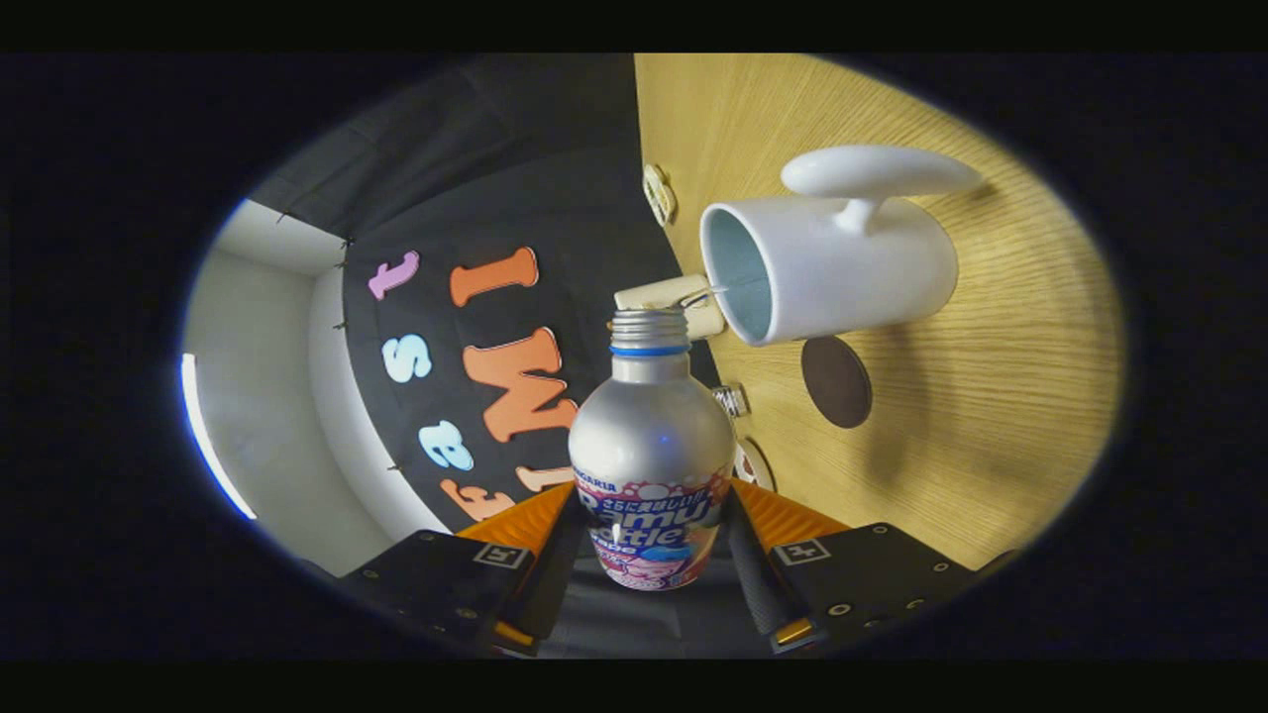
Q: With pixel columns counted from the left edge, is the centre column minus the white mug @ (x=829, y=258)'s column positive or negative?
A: negative
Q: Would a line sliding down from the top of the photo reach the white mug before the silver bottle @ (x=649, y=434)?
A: yes
